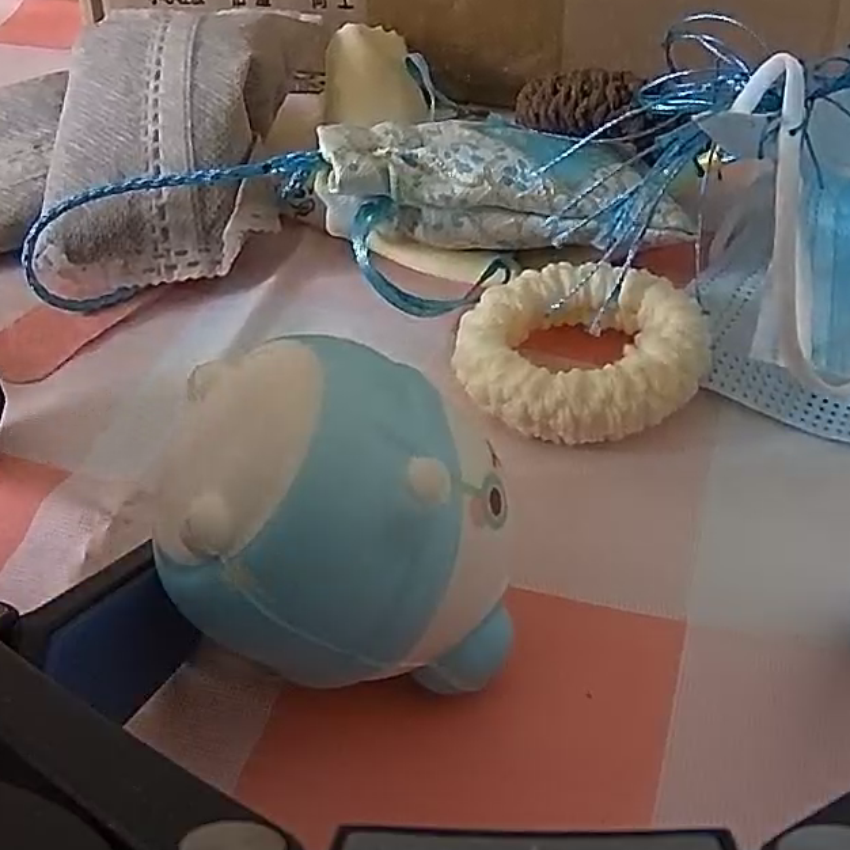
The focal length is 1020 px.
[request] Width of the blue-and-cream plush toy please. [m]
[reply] 0.042 meters
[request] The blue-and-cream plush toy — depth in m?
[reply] 0.104 meters
